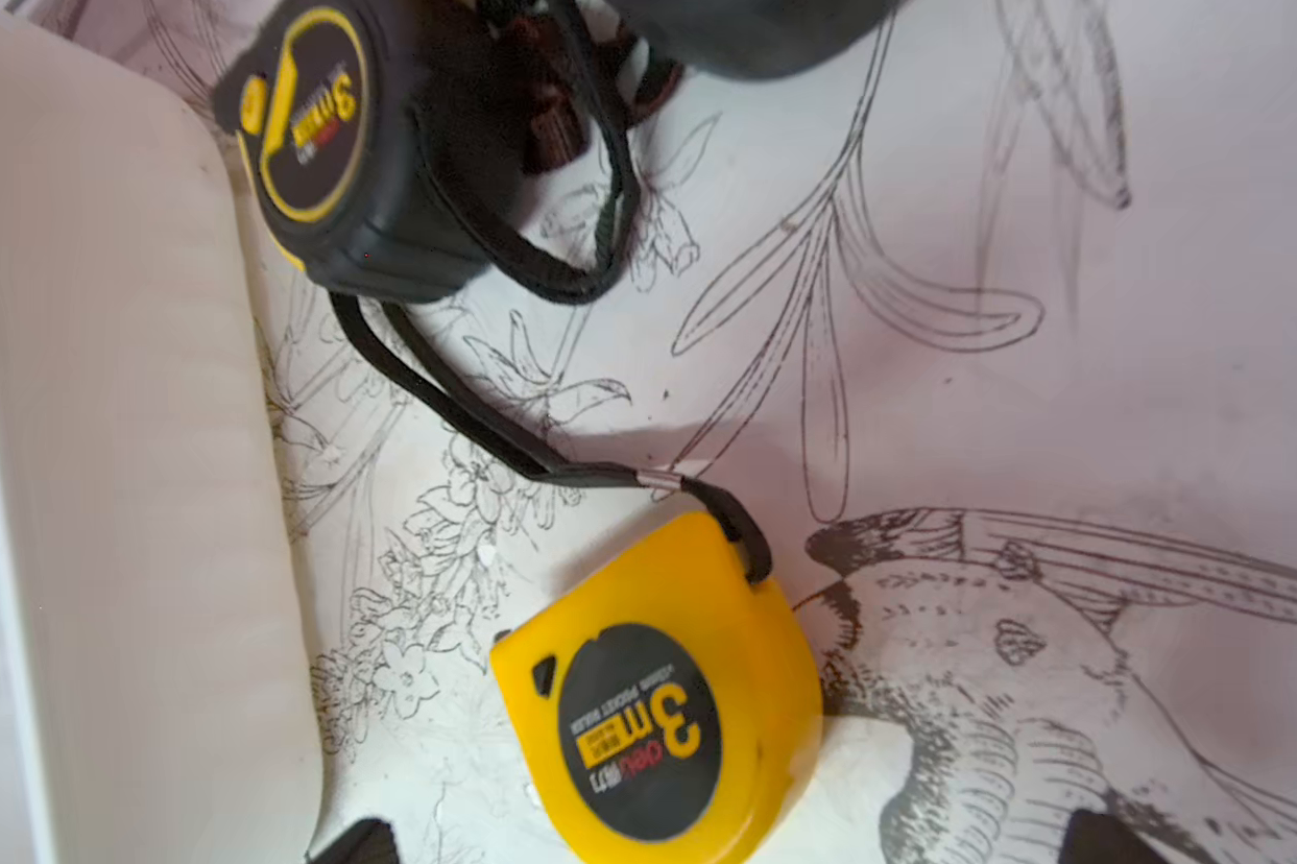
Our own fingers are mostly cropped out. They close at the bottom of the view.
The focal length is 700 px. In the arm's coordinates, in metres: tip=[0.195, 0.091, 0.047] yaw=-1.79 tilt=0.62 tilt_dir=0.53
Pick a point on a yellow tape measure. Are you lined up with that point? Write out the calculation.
Yellow tape measure: pixel (663, 713)
Where the gripper would land if it went straight down: (798, 782)
Gap right in the picture: about -0.023 m
Gap up in the picture: about 0.009 m
Picture right, in the arm's axes = (cos(yaw), sin(yaw)) = (cos(-1.79), sin(-1.79)) = (-0.217, -0.976)
Picture up, in the arm's axes = (-sin(yaw), cos(yaw)) = (0.976, -0.217)
Move = gap right * picture right + gap up * picture up = -0.023 * (-0.217, -0.976) + 0.009 * (0.976, -0.217) = (0.014, 0.020) m
Goal = tip + move = (0.195, 0.091) + (0.014, 0.020) = (0.209, 0.111) m
Distance to move = sqrt(0.014^2 + 0.020^2) = 0.024 m
Lined up (within 0.02 m)? 0.024 >= 0.02, so no
